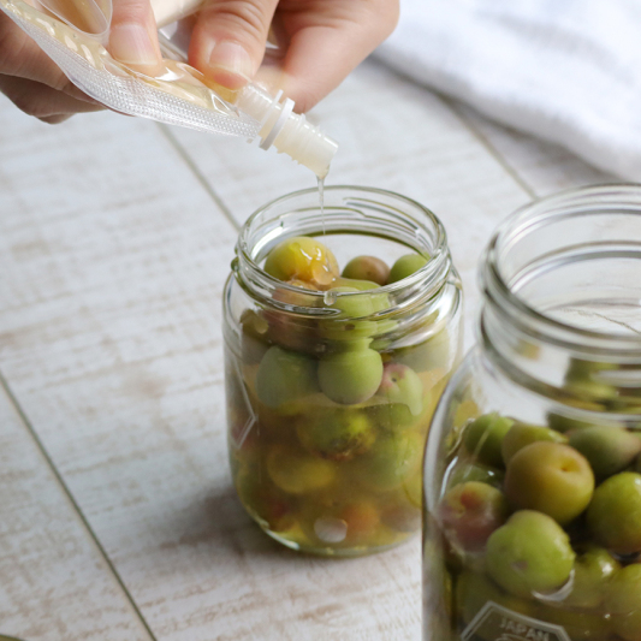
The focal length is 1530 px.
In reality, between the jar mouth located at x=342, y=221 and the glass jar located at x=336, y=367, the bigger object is the glass jar.
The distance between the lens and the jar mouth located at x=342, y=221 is 0.590 m.
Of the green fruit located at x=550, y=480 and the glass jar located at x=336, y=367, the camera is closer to the green fruit.
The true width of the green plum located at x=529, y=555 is 0.025 m.
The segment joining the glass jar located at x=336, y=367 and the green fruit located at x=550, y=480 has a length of 0.112 m.
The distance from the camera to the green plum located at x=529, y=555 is 0.421 m.
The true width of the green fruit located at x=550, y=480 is 0.024 m.
